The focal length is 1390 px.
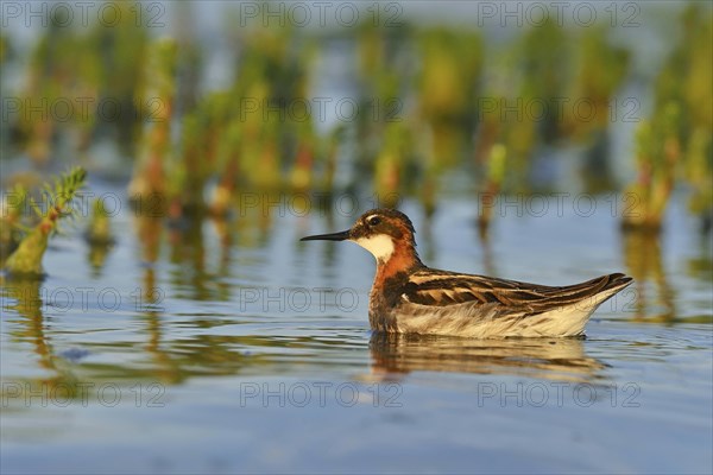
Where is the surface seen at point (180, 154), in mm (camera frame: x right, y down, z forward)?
(-2103, -984, 16562)

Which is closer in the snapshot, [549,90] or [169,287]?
[169,287]

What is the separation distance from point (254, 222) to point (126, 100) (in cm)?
1099

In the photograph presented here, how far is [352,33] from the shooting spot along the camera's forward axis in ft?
135

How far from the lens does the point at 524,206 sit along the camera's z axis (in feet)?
62.5

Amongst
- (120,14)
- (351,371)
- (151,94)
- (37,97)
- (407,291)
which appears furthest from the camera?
(120,14)

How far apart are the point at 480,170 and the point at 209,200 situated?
5.95 meters

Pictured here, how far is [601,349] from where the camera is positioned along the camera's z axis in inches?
378

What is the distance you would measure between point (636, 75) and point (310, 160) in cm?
1902

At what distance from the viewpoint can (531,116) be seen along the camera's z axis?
1007 inches

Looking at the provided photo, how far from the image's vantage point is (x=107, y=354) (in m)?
8.67

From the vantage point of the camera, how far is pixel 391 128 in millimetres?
17969

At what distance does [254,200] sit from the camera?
18.7 meters

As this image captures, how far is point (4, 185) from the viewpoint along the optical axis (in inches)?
712

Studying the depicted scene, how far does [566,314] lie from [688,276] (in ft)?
13.7

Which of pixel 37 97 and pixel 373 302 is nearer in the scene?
pixel 373 302

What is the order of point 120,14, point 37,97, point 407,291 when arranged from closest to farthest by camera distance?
point 407,291
point 37,97
point 120,14

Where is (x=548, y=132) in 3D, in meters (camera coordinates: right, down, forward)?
(3.95, -2.17, 28.61)

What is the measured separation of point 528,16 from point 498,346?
69.4ft

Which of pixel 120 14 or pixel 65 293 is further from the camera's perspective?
pixel 120 14

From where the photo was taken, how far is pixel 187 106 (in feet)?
83.8

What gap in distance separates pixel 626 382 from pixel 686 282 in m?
5.39

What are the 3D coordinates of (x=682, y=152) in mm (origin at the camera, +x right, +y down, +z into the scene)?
(4221, -1100, 17984)
